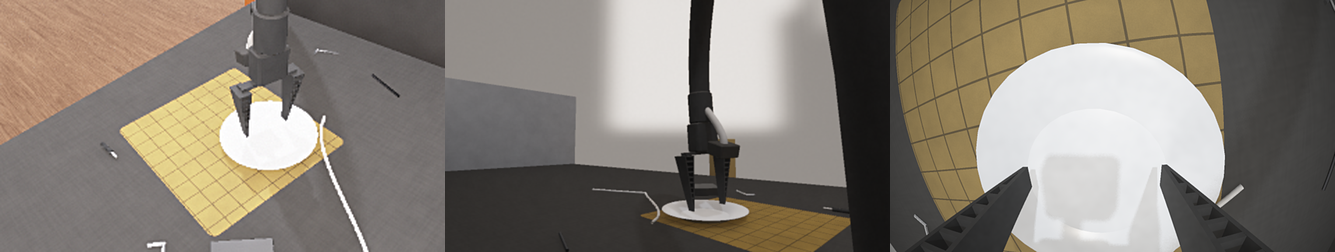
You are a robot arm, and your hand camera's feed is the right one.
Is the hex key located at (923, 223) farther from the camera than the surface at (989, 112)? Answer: yes
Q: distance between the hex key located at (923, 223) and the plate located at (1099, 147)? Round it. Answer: 0.28 m
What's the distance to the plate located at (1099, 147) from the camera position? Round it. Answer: 0.13 m
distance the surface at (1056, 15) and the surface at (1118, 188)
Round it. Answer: 0.12 m
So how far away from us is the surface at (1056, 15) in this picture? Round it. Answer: 0.11 m
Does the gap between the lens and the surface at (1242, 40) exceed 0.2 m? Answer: no
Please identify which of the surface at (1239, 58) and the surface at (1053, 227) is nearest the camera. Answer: the surface at (1239, 58)
